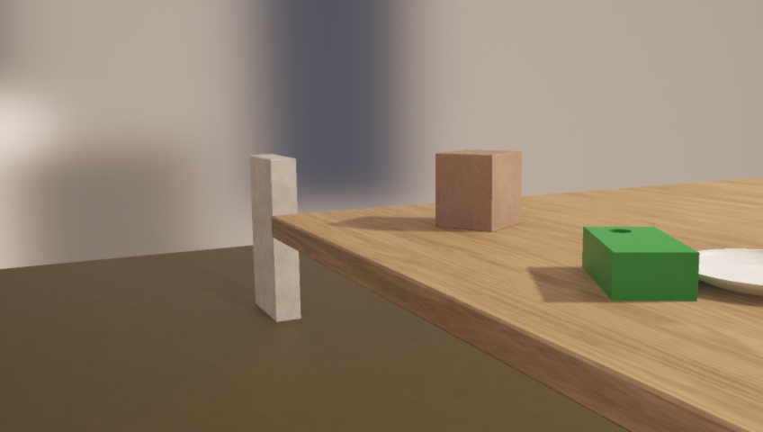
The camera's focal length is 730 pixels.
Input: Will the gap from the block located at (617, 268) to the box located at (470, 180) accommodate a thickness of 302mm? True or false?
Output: false
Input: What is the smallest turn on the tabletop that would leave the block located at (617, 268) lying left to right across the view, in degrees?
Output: 86
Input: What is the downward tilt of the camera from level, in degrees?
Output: 9
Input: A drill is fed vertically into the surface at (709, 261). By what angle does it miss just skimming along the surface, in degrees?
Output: 62
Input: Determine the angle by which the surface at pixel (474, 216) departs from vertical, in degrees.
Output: 0
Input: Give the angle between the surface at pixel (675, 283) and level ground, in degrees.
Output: 90
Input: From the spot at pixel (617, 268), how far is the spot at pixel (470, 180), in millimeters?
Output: 319
